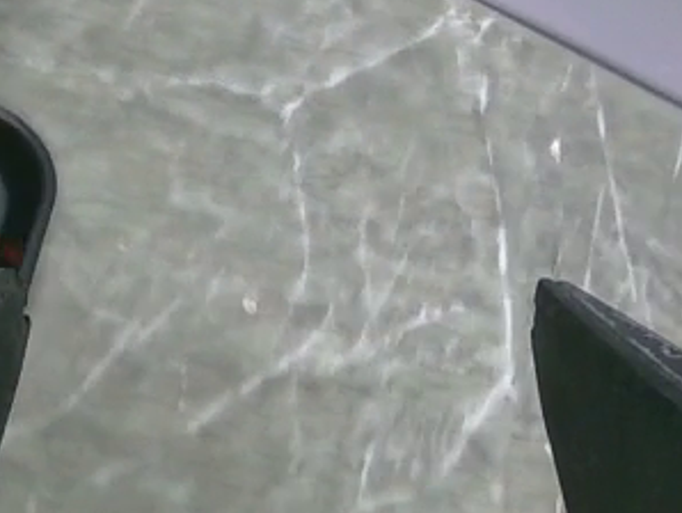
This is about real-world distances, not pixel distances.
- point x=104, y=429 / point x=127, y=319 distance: 1.9 in.
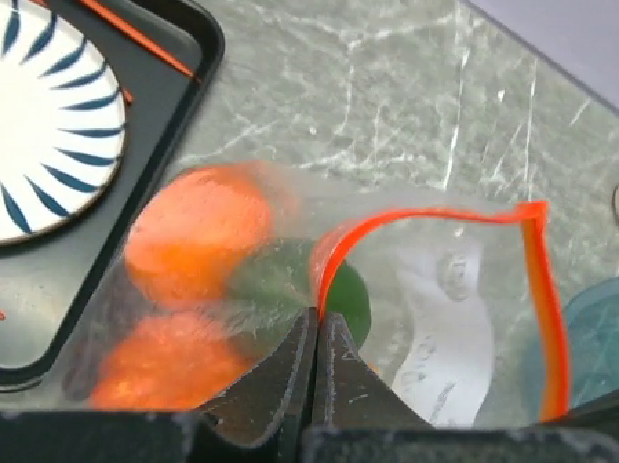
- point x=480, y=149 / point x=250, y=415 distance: 21.9 in.
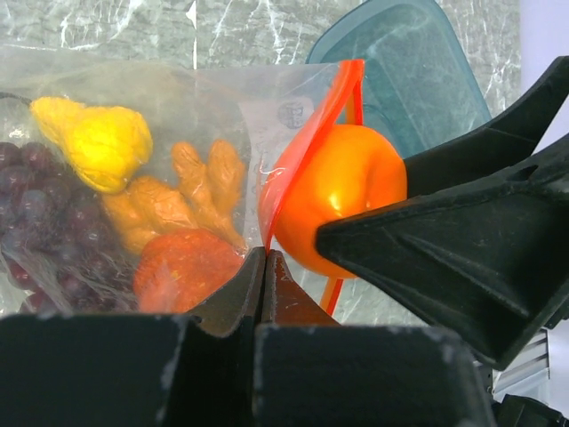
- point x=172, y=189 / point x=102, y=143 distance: 2.3 in.
